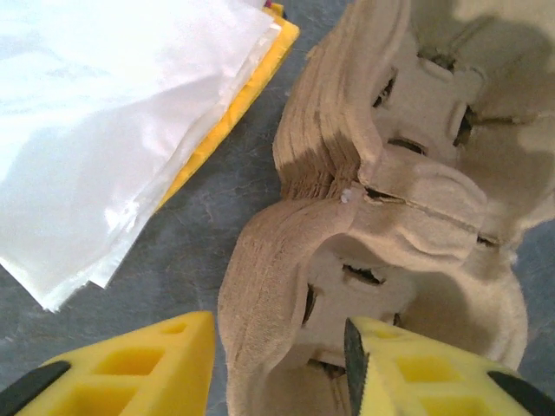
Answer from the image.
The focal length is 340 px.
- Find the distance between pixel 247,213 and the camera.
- 26.5 centimetres
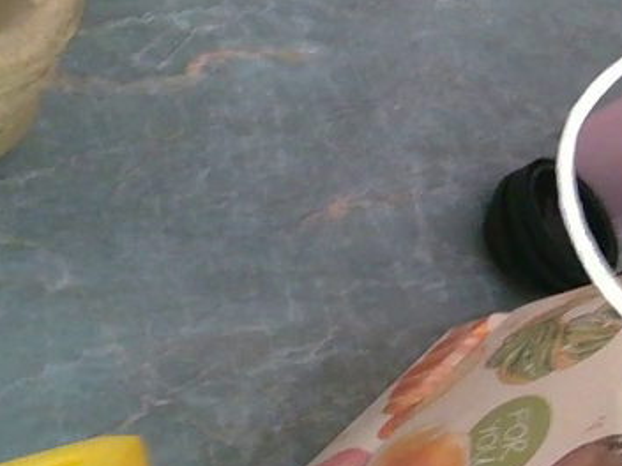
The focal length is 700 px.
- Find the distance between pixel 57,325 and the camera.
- 32.3 centimetres
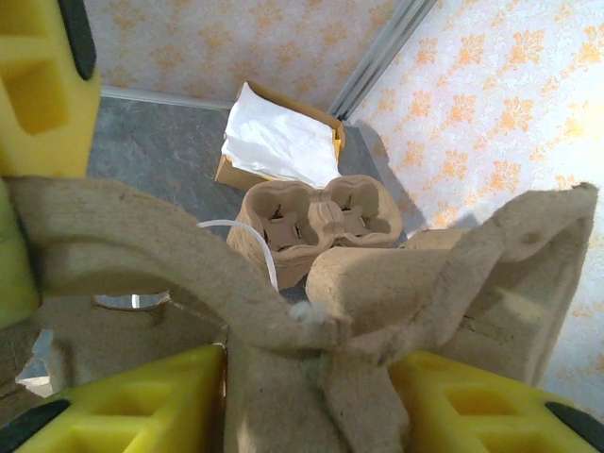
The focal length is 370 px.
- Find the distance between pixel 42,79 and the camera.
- 5.6 centimetres
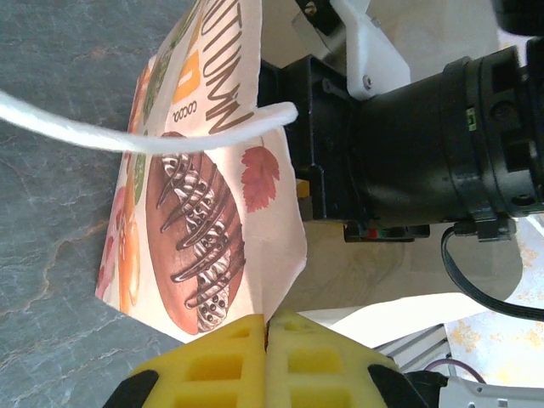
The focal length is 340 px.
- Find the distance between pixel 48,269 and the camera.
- 27.0 centimetres
